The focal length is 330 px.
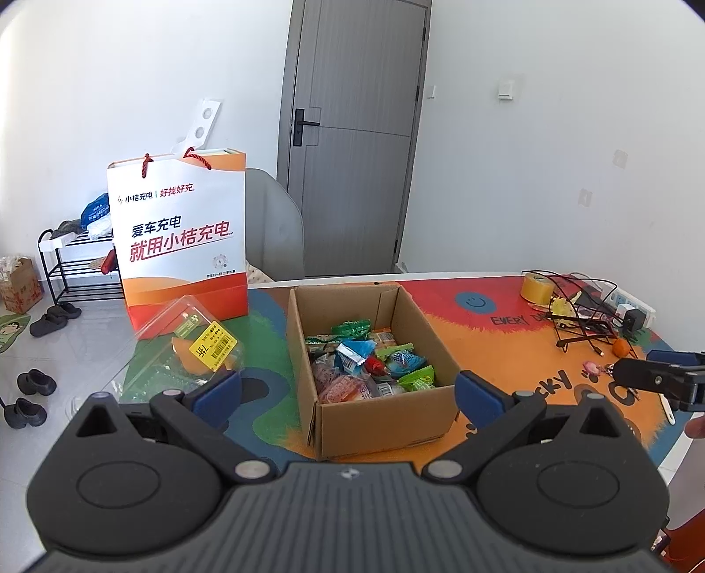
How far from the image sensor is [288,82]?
61.69 inches

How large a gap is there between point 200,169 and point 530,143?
1.22 metres

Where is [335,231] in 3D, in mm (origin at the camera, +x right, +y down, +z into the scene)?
(-87, -420, 2127)

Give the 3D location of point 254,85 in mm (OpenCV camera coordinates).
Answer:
(-529, -1183, 1522)

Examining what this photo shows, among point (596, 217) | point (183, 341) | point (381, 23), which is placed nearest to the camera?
point (183, 341)

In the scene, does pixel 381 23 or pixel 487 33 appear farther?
pixel 381 23

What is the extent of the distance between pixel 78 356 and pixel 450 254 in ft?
7.11

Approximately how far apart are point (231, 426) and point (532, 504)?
355 millimetres

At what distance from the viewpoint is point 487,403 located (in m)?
0.11

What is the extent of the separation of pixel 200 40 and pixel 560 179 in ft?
6.25

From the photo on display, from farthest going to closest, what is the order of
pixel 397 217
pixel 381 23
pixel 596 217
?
pixel 397 217, pixel 381 23, pixel 596 217

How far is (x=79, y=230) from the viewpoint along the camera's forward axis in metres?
1.50

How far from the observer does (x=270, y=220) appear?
1.01 metres

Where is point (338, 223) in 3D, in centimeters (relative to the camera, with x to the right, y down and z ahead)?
(-6.6, -47.1, 210.4)

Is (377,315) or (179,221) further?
(377,315)

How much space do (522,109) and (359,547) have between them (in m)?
1.47

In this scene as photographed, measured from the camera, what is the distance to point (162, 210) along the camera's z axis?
37.8cm

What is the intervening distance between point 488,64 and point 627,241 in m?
1.05

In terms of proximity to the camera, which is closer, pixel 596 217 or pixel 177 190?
pixel 177 190

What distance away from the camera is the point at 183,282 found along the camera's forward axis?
0.44 metres

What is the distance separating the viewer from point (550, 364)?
484 mm

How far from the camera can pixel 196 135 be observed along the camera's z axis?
1.52 meters

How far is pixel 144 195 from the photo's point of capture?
0.35m
